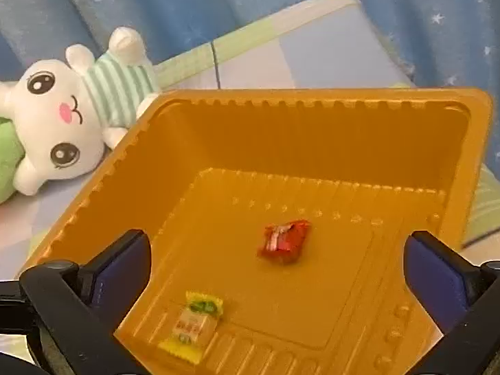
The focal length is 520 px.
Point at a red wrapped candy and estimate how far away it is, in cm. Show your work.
Location: (283, 240)
Edge pixels: (277, 263), (290, 221)
Size in pixels = √((290 − 277)² + (263 − 221)²) = 44 px
Real size ≈ 2.8 cm
Distance = focal length × real size ÷ size in pixels = 520 × 2.8 ÷ 44 = 33.1 cm
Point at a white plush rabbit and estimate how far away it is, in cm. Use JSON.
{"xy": [60, 115], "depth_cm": 47.1}
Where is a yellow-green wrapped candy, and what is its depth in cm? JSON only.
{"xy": [195, 323], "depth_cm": 30.3}
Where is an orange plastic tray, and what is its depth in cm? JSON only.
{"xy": [321, 103], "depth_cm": 34.0}
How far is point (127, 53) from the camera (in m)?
0.500
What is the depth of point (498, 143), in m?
0.973
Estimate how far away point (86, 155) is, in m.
0.491
